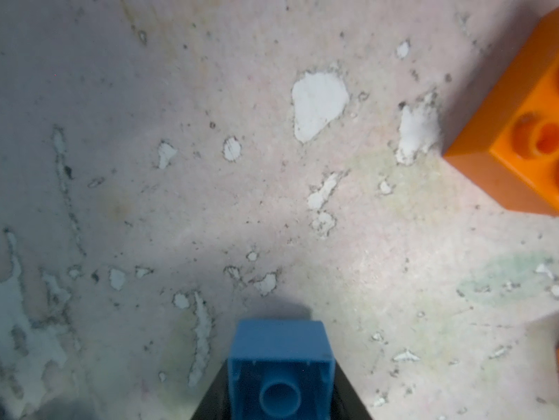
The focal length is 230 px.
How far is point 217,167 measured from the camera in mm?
82

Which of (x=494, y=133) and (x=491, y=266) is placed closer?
(x=494, y=133)

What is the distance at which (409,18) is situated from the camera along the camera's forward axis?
0.077 meters

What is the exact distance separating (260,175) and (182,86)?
0.037 m

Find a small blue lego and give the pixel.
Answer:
[280,349]

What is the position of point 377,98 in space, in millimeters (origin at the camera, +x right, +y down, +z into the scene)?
(32, -34, 79)

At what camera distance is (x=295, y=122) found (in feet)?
0.263

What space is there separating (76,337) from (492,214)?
0.162m

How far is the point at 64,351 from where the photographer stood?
90 mm

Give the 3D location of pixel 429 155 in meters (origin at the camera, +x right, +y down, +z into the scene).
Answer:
(0.051, -0.017, 0.082)

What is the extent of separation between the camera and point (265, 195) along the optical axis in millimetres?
83

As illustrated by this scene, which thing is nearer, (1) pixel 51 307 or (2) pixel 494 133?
(2) pixel 494 133

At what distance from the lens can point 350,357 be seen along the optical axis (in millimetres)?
91

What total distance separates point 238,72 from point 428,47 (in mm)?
61

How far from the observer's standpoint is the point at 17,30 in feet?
0.252

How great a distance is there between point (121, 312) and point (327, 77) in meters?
0.108

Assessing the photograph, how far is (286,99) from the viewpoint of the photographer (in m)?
0.079
